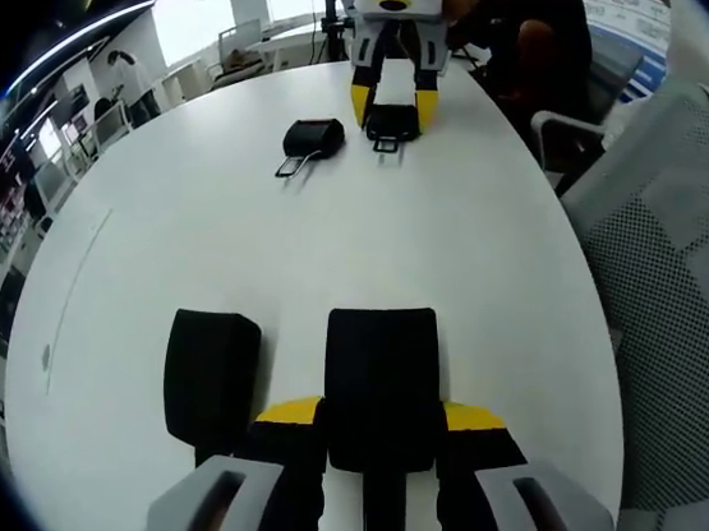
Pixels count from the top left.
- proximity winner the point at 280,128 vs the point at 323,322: point at 323,322
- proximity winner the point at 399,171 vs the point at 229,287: point at 229,287
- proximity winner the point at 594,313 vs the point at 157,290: point at 594,313
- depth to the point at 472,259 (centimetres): 16
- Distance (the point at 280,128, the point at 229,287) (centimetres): 22
